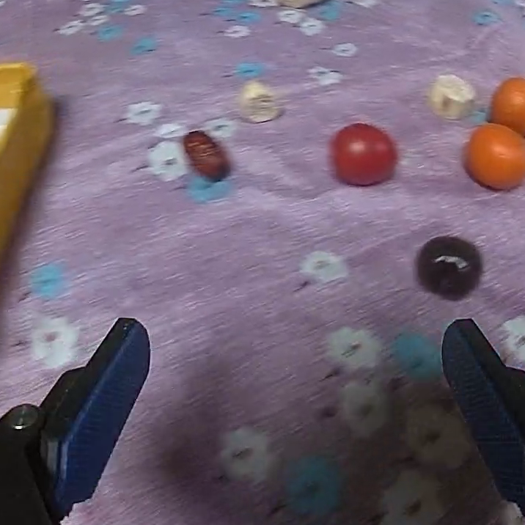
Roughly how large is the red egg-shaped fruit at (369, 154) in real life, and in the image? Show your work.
Real size ~ 3.1 cm
Edges: (331, 154), (397, 154)
Apparent size = 397 - 331 = 66 px
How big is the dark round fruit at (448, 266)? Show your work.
Real size ~ 2.5 cm
Edges: (436, 294), (461, 238)
Apparent size = sqrt((461 - 436)**2 + (294 - 238)**2) = 61 px
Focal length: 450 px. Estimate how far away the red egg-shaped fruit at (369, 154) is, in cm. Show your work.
Distance from the camera = focal length * real size / apparent size = 450 * 3.1 / 66 = 21.1 cm
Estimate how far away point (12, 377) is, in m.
0.146
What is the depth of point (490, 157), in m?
0.202
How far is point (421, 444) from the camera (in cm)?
13.6
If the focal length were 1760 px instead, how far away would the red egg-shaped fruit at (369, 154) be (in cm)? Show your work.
Distance from the camera = focal length * real size / apparent size = 1760 * 3.1 / 66 = 82.7 cm
